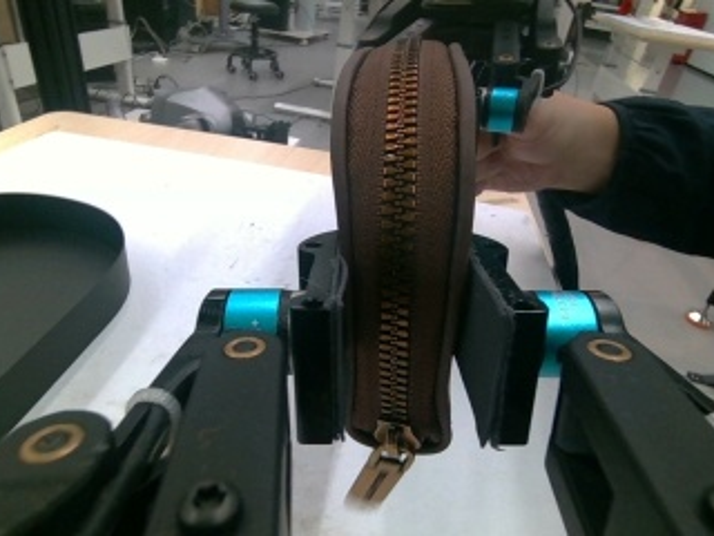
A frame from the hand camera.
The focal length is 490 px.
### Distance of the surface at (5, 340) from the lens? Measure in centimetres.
25.7 cm

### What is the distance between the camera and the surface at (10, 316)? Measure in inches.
10.7 in

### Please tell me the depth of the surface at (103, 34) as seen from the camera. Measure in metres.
2.135 m

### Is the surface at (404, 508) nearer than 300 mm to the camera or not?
yes

